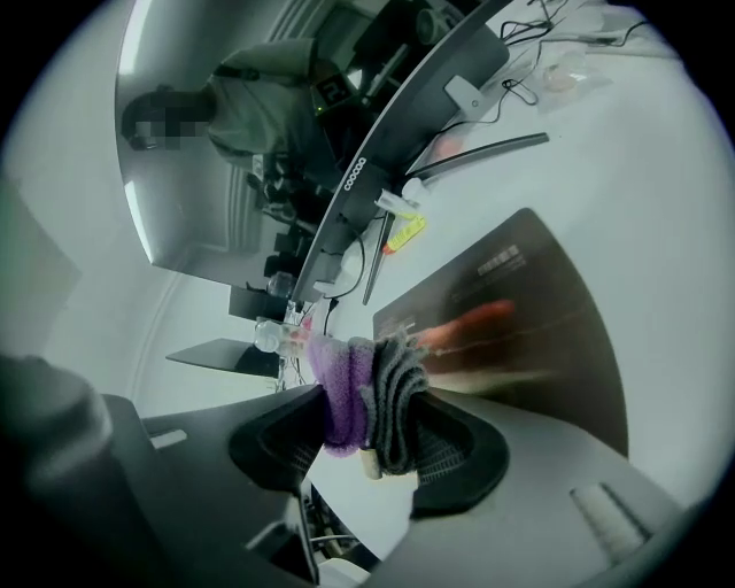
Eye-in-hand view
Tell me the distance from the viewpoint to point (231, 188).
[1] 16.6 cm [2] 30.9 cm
[1] 16.6 cm
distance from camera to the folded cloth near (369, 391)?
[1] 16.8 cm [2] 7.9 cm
[2] 7.9 cm
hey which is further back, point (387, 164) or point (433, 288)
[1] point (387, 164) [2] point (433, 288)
[1] point (387, 164)
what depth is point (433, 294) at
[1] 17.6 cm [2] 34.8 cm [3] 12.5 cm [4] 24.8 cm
[1] 17.6 cm
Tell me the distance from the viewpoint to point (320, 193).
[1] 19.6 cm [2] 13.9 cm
[1] 19.6 cm
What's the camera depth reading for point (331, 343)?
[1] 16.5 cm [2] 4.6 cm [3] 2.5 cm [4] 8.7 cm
[4] 8.7 cm
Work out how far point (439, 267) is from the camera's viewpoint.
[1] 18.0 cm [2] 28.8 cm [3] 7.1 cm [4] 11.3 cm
[1] 18.0 cm
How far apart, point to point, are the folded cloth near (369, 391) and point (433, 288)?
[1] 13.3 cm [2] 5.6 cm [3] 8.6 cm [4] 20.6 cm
[1] 13.3 cm
